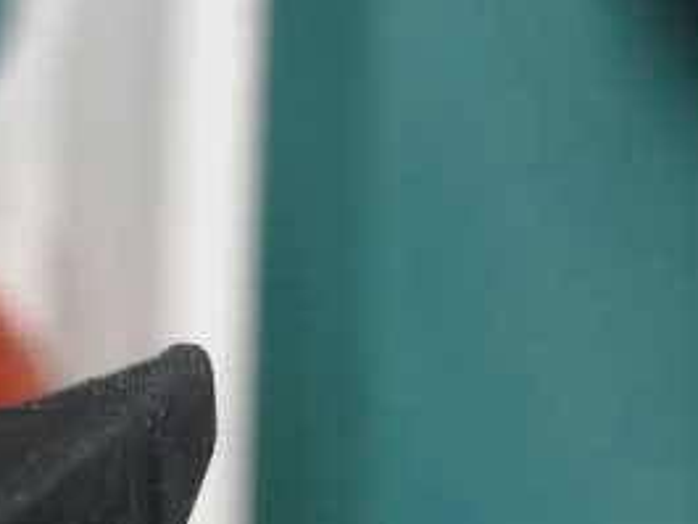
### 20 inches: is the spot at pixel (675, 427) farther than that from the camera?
no

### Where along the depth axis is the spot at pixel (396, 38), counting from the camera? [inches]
10.8 inches

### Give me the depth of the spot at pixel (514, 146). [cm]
26.5 centimeters

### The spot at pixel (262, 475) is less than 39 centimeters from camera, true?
yes

